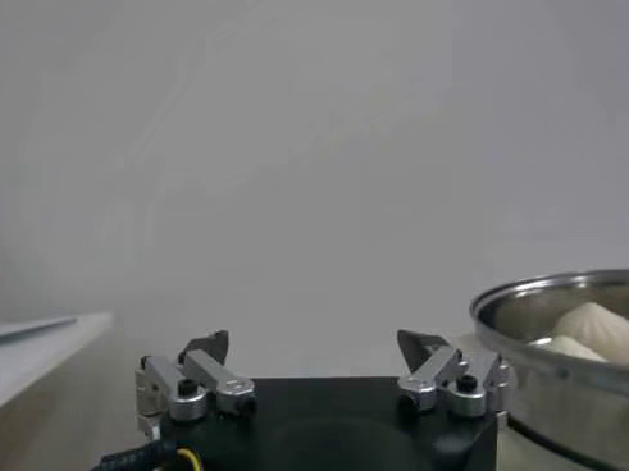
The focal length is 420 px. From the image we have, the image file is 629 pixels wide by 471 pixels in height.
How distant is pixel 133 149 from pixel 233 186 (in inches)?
6.69

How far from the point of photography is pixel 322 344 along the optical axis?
68.0 centimetres

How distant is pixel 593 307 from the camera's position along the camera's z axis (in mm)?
449

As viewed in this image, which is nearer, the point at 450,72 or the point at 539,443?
the point at 539,443

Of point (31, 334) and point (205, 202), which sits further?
point (205, 202)

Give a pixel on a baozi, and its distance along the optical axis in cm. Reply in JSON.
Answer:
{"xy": [598, 330], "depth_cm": 43.2}

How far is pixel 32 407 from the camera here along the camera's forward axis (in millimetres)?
671

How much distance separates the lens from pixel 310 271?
674 millimetres

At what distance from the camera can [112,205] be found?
2.163 feet

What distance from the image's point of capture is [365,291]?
67.8 cm

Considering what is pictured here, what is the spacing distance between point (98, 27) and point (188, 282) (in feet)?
1.390

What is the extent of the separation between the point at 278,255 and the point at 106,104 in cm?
36.2

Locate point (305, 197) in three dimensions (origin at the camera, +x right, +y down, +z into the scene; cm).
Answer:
(-1.5, -5.9, 66.7)

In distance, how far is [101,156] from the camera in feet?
2.146

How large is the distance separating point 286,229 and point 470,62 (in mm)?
381

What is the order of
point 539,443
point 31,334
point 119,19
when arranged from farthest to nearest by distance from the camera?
point 119,19, point 31,334, point 539,443

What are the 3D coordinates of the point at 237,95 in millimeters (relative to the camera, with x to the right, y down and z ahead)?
(-121, -218, 656)

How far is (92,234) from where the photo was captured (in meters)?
0.661
